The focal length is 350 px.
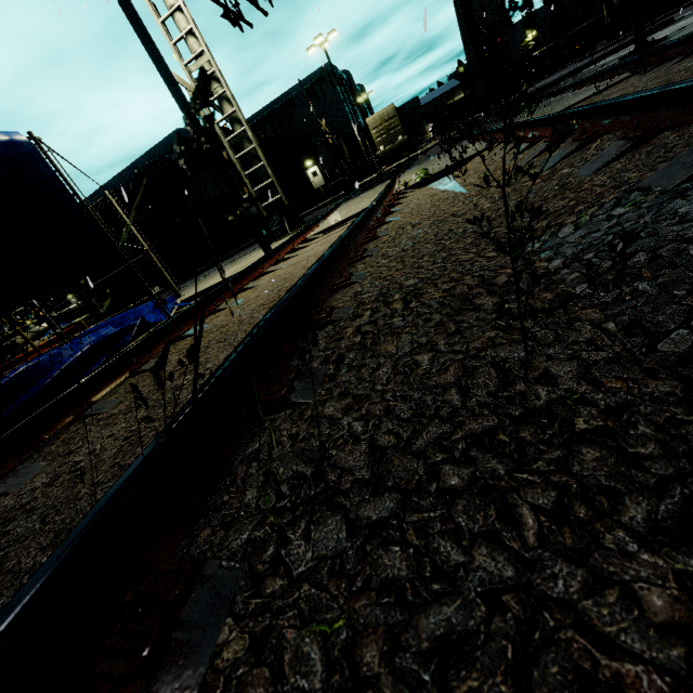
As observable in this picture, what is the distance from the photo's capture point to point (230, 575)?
702 mm

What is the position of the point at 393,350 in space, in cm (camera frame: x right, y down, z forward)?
(18, 1, 129)

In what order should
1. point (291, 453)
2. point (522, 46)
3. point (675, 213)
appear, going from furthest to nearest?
point (522, 46) → point (675, 213) → point (291, 453)

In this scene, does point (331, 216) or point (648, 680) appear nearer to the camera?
point (648, 680)

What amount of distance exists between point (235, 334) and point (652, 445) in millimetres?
2513

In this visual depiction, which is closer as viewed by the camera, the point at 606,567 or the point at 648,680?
the point at 648,680

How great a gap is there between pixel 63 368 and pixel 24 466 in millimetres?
3139

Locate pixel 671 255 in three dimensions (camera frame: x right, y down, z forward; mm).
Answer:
(1059, -298, 1128)

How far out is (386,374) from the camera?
3.83 ft

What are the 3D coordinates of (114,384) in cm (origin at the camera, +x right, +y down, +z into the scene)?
(-196, 32, 292)

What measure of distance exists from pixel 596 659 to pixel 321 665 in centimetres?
38

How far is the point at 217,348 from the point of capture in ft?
8.46

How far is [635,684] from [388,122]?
34514mm

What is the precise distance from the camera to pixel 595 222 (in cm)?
160

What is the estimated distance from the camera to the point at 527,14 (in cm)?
7531

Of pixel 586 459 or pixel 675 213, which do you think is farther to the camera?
pixel 675 213

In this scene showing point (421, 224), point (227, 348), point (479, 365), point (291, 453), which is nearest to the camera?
point (291, 453)

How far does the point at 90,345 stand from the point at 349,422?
557 centimetres

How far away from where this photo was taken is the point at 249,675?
54cm

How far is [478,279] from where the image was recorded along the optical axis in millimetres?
1621

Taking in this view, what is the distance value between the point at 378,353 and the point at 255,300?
2675 millimetres

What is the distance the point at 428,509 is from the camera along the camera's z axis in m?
0.69

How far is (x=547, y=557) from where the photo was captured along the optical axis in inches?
22.0
